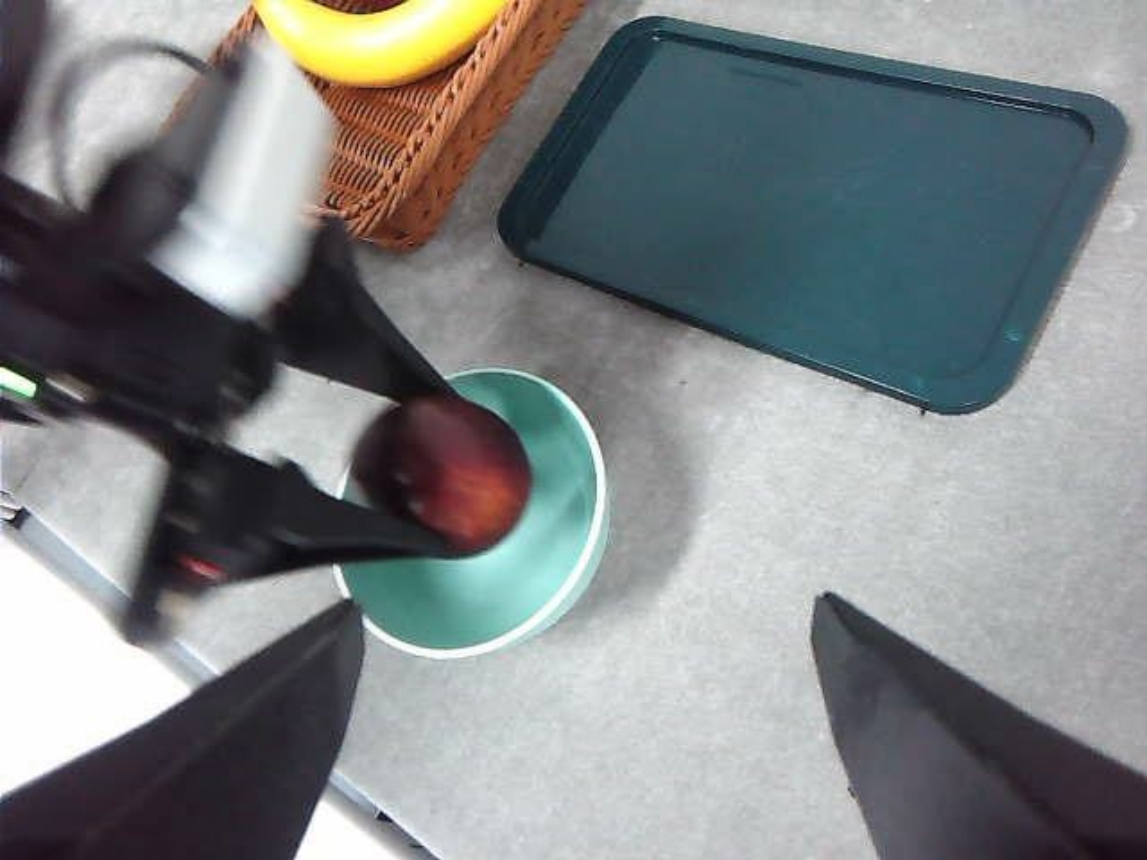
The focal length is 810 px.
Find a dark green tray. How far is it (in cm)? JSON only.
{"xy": [807, 199], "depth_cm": 38.8}
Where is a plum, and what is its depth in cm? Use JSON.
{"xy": [443, 470], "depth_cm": 27.1}
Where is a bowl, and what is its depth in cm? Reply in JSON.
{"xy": [560, 520], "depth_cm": 35.2}
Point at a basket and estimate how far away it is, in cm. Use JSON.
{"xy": [432, 126], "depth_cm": 40.3}
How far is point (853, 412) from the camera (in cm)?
34.4
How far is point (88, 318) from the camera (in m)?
0.199
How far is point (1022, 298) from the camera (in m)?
0.334
